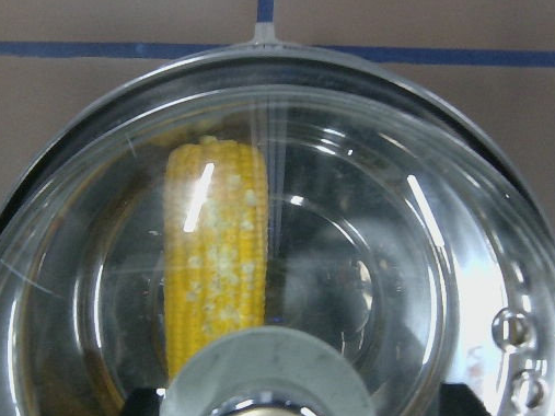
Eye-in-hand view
Pixel 100,348 has a depth from the camera of 9.1 inches.
Seen from the camera, pixel 447,150 lies at a depth of 7.8 inches.
Relative to the camera, pixel 477,113 sits at a depth of 12.9 inches.
Between pixel 261,224 and pixel 477,113, the distance is 6.9 inches.
Pixel 208,320 lies at a distance from pixel 11,321 of about 3.2 inches.
In this image, the depth of pixel 261,224 is roughly 9.4 inches.
Weighing pixel 11,321 against pixel 131,364 for camera distance, the nearer is pixel 11,321.
